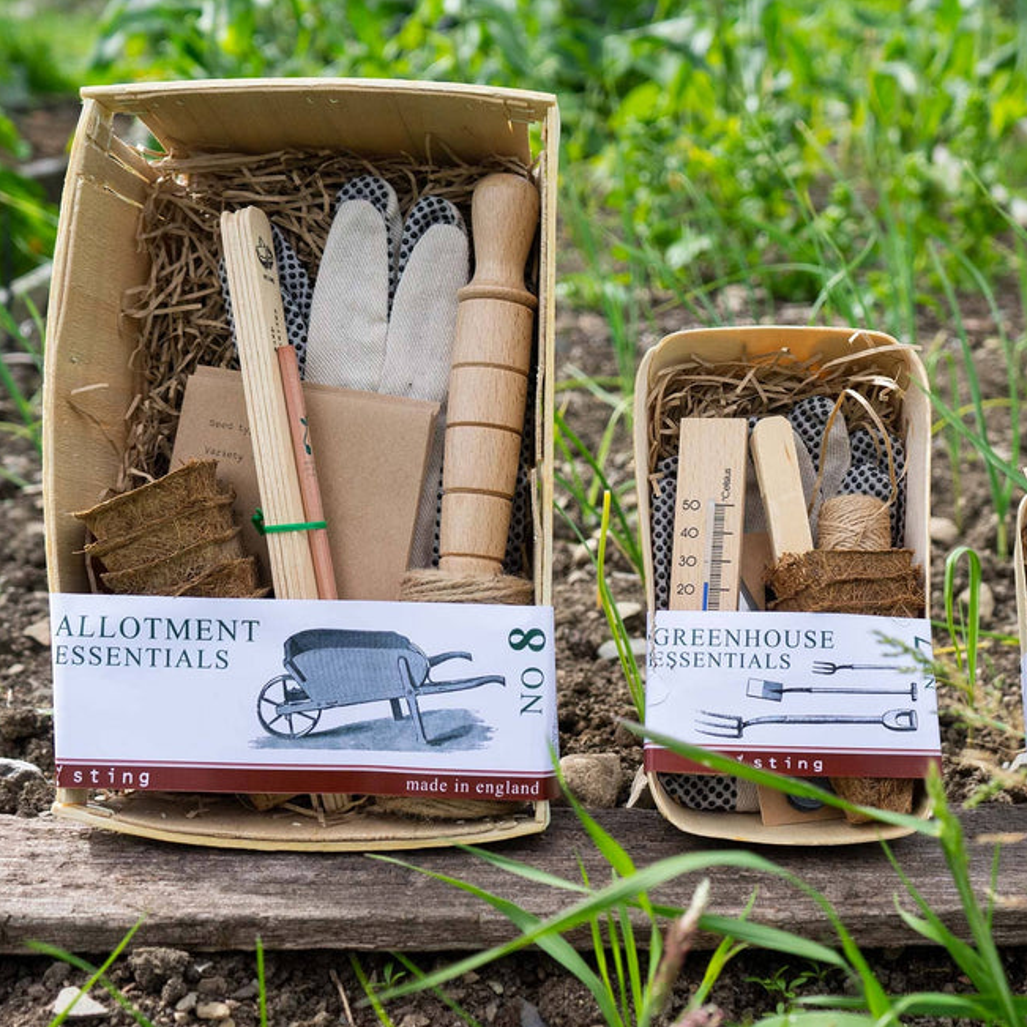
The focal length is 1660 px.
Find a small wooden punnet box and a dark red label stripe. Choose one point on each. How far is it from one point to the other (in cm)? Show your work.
Small wooden punnet box: pixel (119, 360), depth ≈ 56.1 cm
Dark red label stripe: pixel (302, 780), depth ≈ 49.4 cm
Difference across the image ≈ 15.0 cm
Depth difference = 56.1 − 49.4 = 6.7 cm
Distance = √(difference across the image² + depth difference²) = √(15.0² + 6.7²) = 16.4 cm
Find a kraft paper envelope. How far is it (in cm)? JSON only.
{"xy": [346, 470], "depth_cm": 54.9}
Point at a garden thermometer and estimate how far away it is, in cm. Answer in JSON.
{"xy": [709, 516], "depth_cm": 53.4}
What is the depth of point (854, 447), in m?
0.567
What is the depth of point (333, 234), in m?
0.569
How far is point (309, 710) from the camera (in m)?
0.496
